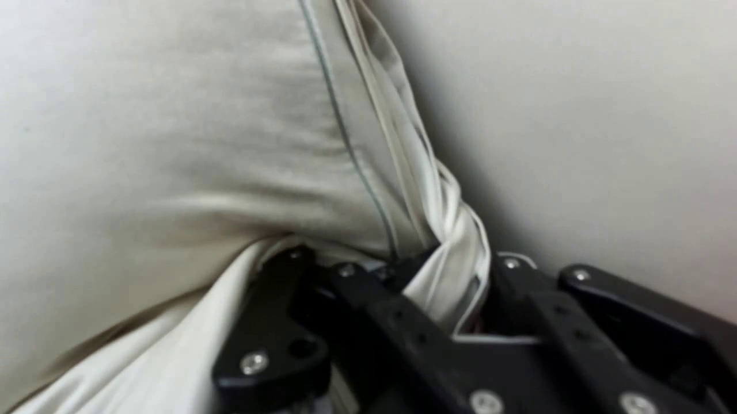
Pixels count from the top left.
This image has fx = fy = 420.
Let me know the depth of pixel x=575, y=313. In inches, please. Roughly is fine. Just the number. 4
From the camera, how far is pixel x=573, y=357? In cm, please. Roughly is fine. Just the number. 8
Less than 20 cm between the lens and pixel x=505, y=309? Yes
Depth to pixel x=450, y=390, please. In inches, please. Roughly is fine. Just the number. 3
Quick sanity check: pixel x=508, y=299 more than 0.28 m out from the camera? No
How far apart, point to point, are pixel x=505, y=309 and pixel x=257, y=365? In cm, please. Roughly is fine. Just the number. 7
